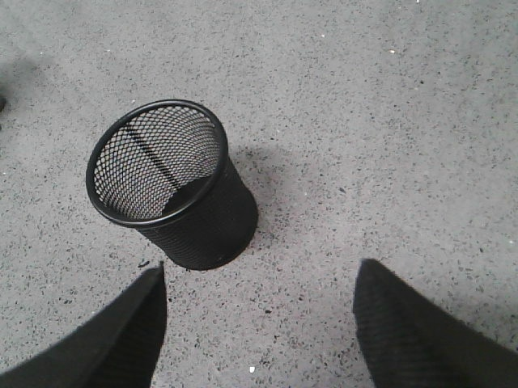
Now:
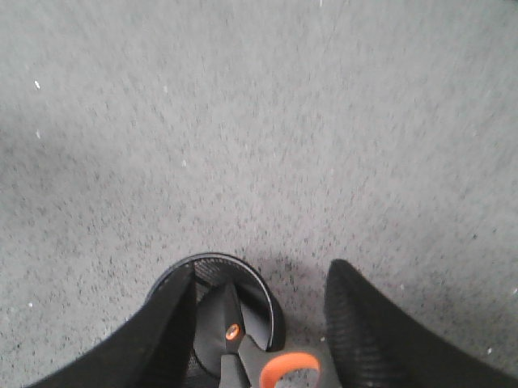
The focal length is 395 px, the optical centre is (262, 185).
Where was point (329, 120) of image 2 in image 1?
[266, 31]
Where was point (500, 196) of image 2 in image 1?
[437, 46]
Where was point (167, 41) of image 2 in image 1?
[106, 13]
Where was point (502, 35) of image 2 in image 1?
out of view
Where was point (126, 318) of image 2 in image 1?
[92, 242]
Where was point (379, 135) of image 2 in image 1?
[314, 31]
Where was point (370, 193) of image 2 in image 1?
[316, 77]
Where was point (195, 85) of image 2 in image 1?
[136, 38]
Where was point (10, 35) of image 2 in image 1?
out of view
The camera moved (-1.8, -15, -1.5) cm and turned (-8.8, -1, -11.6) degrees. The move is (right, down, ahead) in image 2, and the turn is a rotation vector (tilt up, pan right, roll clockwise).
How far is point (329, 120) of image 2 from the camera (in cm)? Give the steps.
Match in image 1: (266, 31)
Lens distortion: small
Without the rotation = (266, 31) rotated by (8.8, 1, 11.6) degrees = (313, -39)
Parallax in y = -39 - 120 = -159 px
Pixels from centre = -39 - 185 = -224 px
Depth = (focal length * move down - pixels from centre * move ahead) / parallax = (395 * (-15) - (-224) * (-1.5)) / (-159) = (-5925 - 336) / (-159) = -6261 / (-159) = 39.4 cm
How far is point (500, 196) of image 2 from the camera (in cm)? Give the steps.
Match in image 1: (437, 46)
Lens distortion: small
Without the rotation = (437, 46) rotated by (8.8, 1, 11.6) degrees = (489, 15)
Parallax in y = 15 - 196 = -181 px
Pixels from centre = 15 - 185 = -170 px
Depth = (focal length * move down - pixels from centre * move ahead) / parallax = (395 * (-15) - (-170) * (-1.5)) / (-181) = (-5925 - 255) / (-181) = -6180 / (-181) = 34.1 cm
